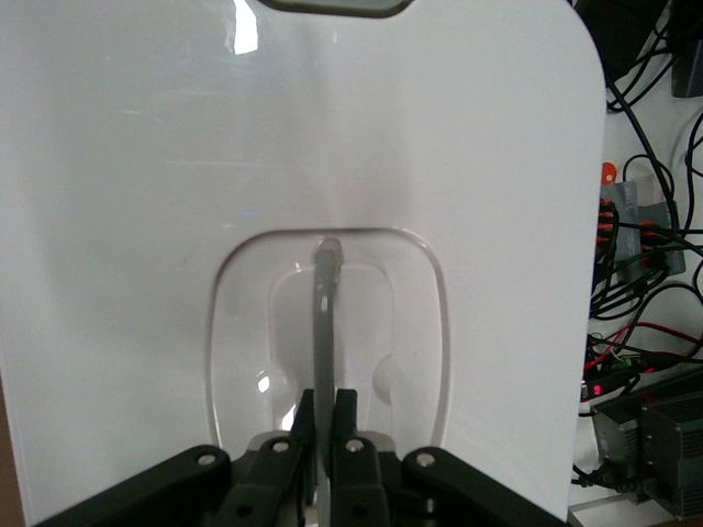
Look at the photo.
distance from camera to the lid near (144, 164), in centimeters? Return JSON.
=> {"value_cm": 14.9}
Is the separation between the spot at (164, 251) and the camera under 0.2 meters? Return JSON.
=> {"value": true}
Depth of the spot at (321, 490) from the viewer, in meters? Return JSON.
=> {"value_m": 0.132}
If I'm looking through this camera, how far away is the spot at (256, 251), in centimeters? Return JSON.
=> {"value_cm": 16.1}
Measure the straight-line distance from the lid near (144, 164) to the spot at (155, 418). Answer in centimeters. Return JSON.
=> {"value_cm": 9.7}
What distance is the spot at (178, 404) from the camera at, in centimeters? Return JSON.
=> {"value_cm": 16.6}
